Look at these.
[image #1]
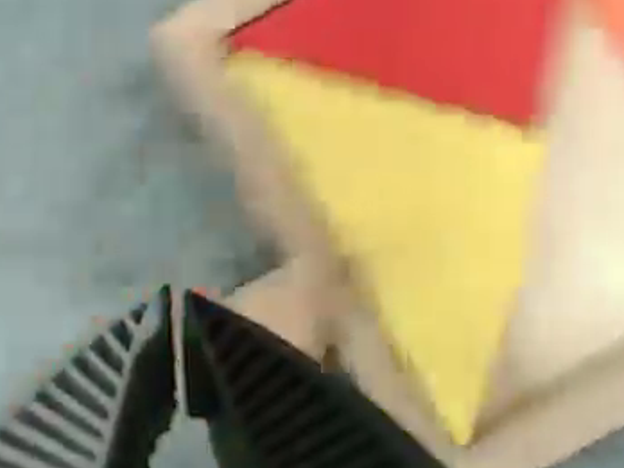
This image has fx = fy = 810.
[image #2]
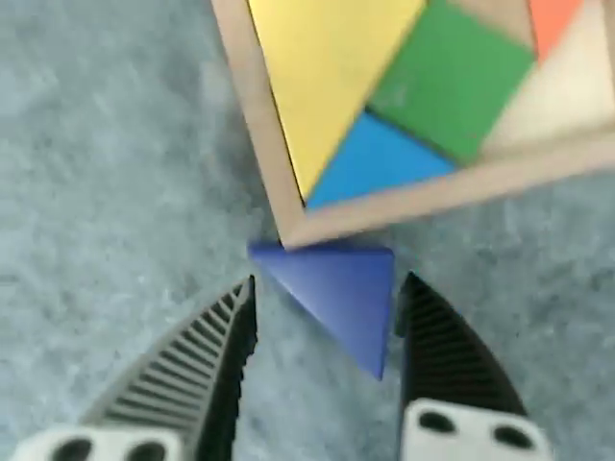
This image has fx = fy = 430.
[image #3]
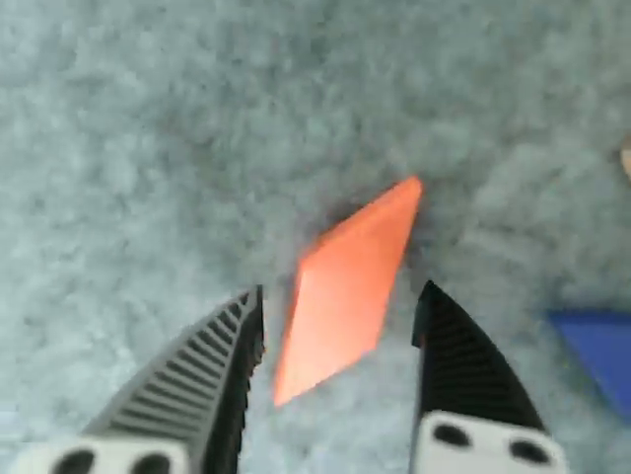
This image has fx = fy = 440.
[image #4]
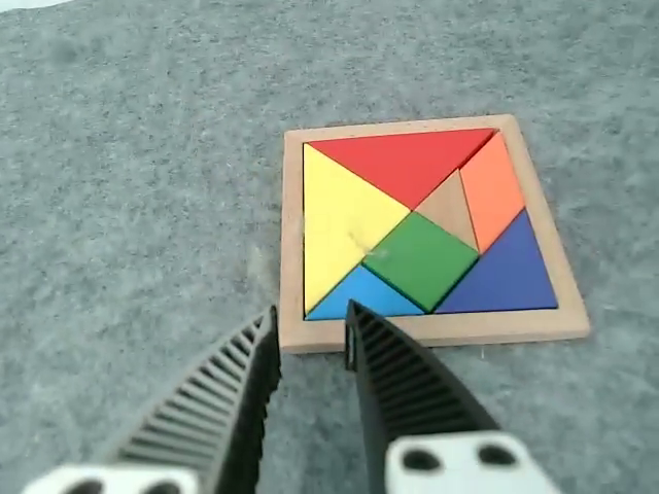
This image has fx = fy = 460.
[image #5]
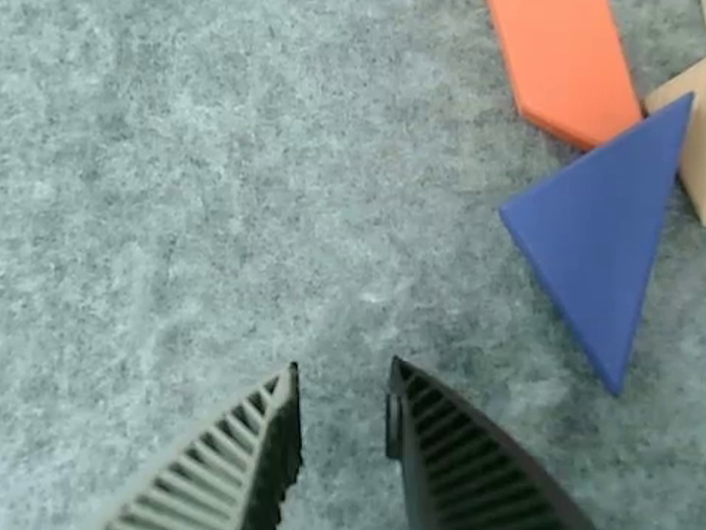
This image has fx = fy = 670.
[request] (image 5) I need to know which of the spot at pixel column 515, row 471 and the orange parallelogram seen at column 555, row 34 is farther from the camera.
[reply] The orange parallelogram seen at column 555, row 34
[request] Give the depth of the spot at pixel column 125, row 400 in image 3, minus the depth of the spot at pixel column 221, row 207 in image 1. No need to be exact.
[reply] -4 inches
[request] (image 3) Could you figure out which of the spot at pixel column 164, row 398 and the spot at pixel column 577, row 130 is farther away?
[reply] The spot at pixel column 577, row 130
